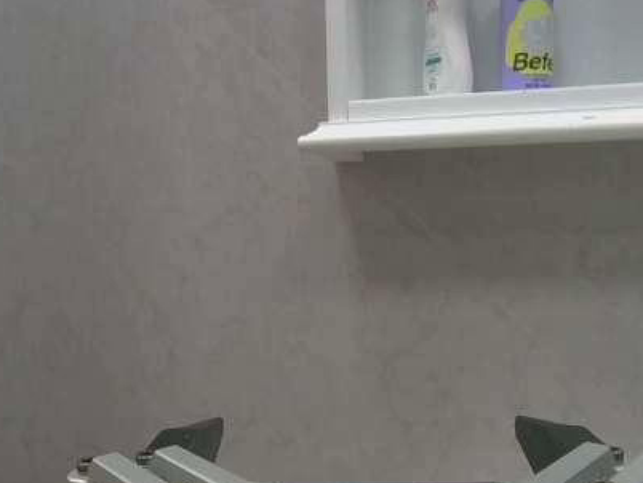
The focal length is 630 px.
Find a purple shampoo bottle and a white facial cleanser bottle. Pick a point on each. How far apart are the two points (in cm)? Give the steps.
Purple shampoo bottle: pixel (528, 23), depth ≈ 52.2 cm
White facial cleanser bottle: pixel (447, 13), depth ≈ 54.8 cm
Offset across the image ≈ 6.6 cm
Depth offset = 54.8 − 52.2 = 2.6 cm
Straight-line distance = √(offset across the image² + depth offset²) = √(6.6² + 2.6²) = 7.1 cm
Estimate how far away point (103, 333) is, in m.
0.713
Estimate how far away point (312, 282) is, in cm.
64.4
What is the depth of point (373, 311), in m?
0.632
